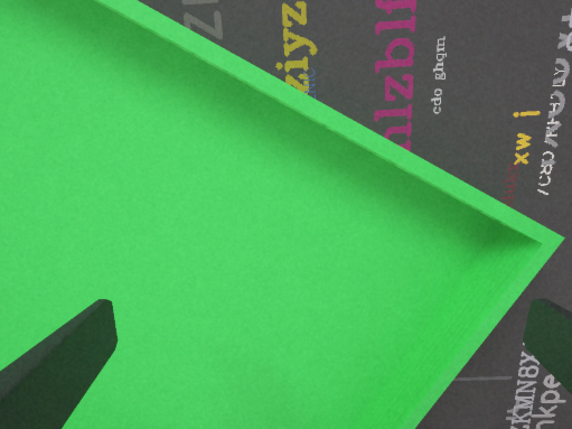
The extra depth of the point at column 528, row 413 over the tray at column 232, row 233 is 2.2 cm.
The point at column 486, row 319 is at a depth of 11.0 cm.
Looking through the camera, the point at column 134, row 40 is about 11.0 cm away.
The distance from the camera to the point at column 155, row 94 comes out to 11.4 cm.
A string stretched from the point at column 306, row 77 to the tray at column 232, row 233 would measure 6.0 cm.
